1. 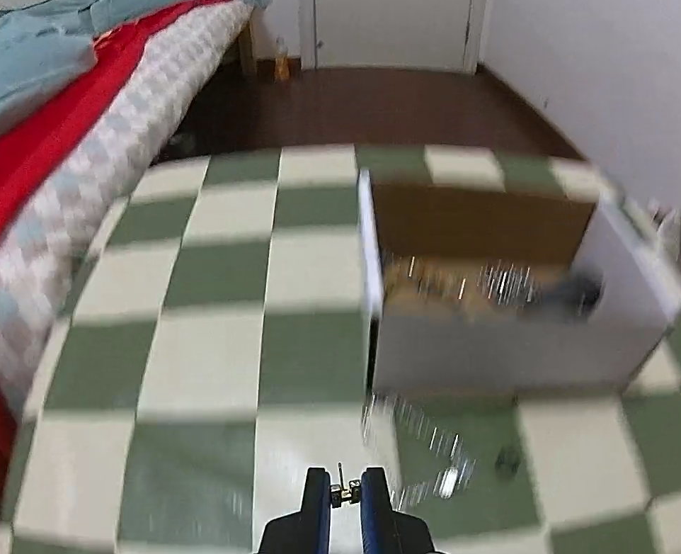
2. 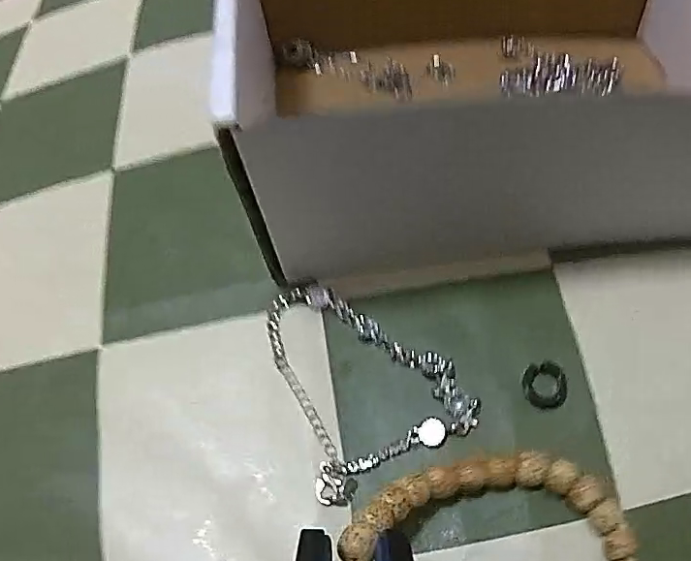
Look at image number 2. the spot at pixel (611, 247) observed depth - 7.5 inches
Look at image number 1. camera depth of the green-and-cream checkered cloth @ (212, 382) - 9.8 inches
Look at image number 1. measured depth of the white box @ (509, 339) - 8.2 inches
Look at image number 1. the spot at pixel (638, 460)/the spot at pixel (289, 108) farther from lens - the spot at pixel (289, 108)
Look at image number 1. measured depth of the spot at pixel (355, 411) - 9.3 inches
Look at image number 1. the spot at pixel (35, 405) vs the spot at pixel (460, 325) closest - the spot at pixel (460, 325)
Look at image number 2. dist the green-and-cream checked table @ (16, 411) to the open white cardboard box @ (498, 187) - 6.7 inches
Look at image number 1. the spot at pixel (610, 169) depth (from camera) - 47.2 inches
